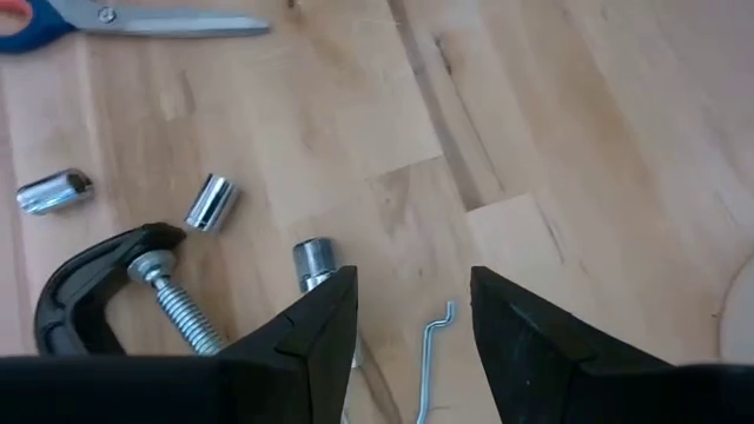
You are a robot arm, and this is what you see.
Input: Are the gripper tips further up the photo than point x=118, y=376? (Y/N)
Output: Y
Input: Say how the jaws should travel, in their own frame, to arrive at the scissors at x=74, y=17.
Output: 18.2 centimeters left; 8.5 centimeters up; 14.2 centimeters forward
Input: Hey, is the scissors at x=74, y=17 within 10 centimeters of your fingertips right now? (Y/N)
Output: N
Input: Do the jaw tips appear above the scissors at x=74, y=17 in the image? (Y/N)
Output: N
